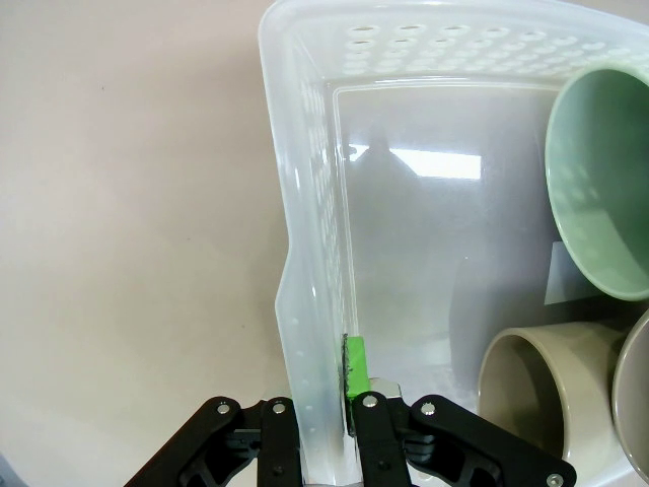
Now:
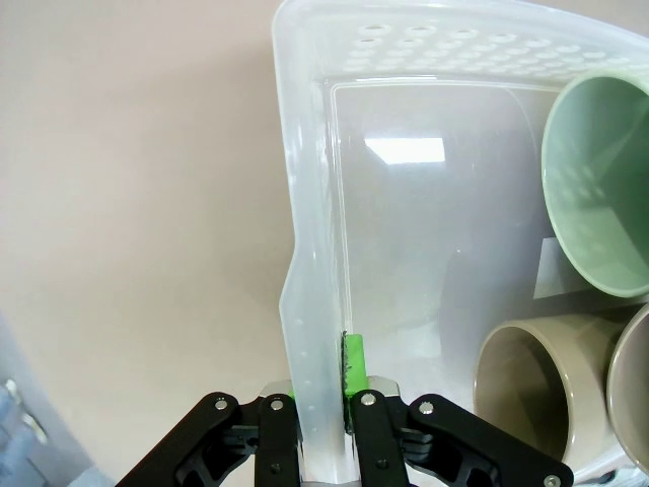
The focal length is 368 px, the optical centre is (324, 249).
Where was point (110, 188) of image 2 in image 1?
out of view
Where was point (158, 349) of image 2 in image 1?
[33, 373]
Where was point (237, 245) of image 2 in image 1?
[73, 295]
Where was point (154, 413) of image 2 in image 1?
[40, 426]
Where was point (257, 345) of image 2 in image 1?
[100, 385]
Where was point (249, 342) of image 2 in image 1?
[94, 381]
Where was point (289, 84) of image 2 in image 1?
moved
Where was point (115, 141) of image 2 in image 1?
out of view
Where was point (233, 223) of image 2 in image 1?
[68, 276]
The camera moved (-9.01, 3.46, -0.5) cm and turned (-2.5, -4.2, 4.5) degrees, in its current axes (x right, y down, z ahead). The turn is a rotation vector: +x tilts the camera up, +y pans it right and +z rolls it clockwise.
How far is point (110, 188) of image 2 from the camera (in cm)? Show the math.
In image 1: out of view, so can't triangulate
Depth ~ 20.3 cm
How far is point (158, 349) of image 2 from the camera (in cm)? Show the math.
In image 1: (33, 373)
Lens distortion: too large to triangulate
Depth ~ 24.6 cm
